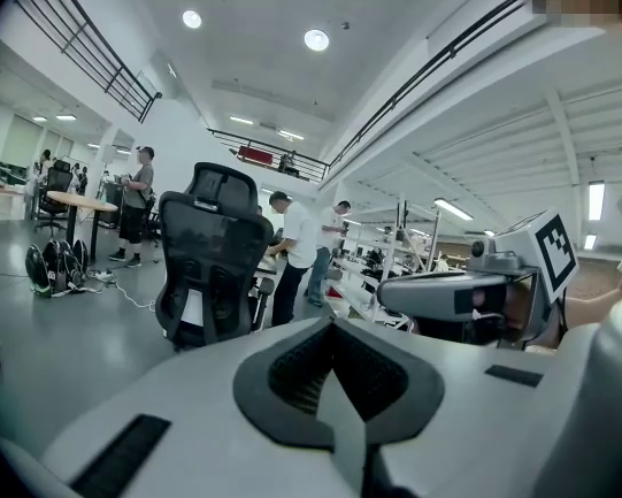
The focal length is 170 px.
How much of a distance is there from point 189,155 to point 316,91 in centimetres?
434.0

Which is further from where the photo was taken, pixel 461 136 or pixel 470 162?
pixel 470 162

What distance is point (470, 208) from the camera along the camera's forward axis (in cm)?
293.7

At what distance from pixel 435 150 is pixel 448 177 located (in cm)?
82.9

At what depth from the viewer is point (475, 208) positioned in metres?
2.80

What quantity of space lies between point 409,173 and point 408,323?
8.679 feet

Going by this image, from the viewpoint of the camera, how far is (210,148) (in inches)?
147.54

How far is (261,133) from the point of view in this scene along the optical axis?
7.04 m

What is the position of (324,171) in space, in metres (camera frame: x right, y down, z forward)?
(0.481, -2.887, 6.106)

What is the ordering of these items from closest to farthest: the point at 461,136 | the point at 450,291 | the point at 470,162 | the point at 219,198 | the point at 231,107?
the point at 450,291, the point at 219,198, the point at 461,136, the point at 470,162, the point at 231,107

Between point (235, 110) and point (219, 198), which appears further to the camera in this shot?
point (235, 110)

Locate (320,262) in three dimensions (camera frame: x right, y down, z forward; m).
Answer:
(0.146, 0.224, 2.803)

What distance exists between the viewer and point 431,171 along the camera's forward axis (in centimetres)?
224.2

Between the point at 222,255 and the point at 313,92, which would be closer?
the point at 222,255

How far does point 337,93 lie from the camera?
13.903 feet

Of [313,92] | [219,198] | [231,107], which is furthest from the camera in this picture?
[231,107]

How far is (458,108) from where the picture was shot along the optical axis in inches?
35.09

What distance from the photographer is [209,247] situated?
71.0cm

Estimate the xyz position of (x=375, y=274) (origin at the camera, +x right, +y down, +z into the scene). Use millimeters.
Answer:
(775, 317, 2015)

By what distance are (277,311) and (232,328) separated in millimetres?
1017

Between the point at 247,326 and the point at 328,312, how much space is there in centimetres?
195.5

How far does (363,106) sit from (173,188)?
5.44m

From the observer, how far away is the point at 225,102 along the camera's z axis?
5.67 metres
